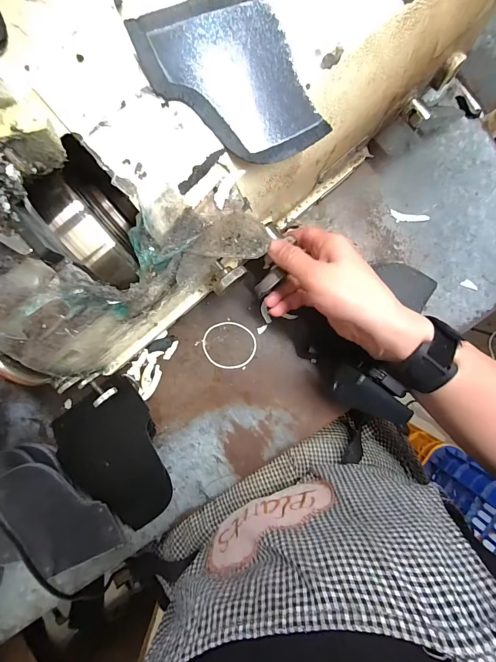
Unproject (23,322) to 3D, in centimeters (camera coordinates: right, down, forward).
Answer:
(-14.9, -0.5, 22.4)

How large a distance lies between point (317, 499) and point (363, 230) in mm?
269

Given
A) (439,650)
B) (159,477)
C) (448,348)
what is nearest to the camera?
(439,650)

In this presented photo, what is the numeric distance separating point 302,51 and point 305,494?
0.335 m

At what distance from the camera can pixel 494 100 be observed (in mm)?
348

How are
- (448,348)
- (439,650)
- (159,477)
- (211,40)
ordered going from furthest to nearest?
(159,477) → (448,348) → (211,40) → (439,650)

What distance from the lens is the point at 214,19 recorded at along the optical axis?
0.699ft

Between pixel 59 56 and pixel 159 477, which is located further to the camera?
pixel 159 477

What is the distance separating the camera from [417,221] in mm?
360

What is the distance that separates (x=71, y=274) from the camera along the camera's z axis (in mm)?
222

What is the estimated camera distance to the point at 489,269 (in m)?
0.363

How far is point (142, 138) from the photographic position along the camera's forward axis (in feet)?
0.722

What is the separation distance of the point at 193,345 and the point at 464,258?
0.999ft

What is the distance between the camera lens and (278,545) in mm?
228

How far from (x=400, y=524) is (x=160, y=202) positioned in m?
0.261

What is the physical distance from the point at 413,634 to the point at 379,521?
0.231 feet

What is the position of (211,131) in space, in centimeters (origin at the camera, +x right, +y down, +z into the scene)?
(-2.4, -12.9, 22.0)

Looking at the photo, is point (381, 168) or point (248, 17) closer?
point (248, 17)

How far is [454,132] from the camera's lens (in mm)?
358

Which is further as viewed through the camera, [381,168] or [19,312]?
[381,168]

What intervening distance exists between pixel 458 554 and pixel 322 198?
321 mm

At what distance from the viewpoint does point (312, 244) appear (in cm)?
29.4

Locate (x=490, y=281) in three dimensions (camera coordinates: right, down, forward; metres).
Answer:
(0.260, -0.053, 0.363)
